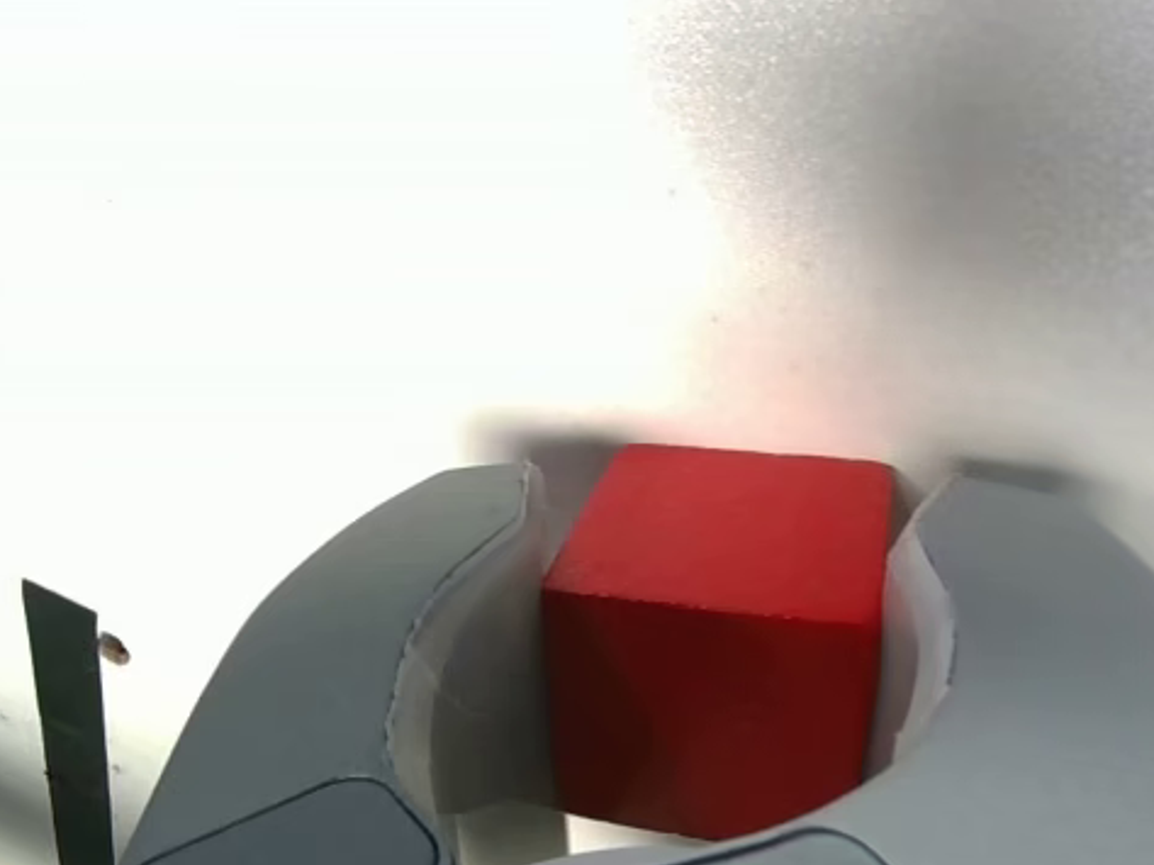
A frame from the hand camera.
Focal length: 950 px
- 9 cm wide hole, the red cube pass or not
Return a boolean.
- true
- In the actual world, the red cube located at (714, 583) is how far from the black strip located at (59, 627)?
- 17.3 cm
